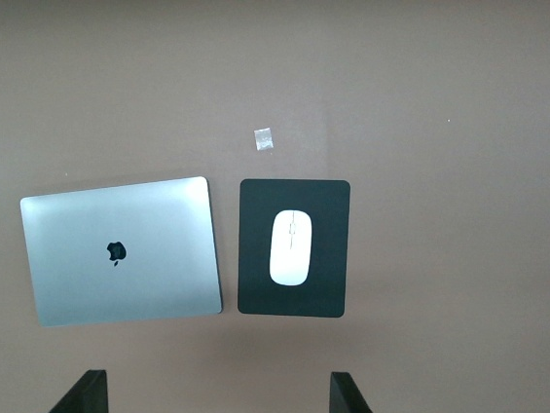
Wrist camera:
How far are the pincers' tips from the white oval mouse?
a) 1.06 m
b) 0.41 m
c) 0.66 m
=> b
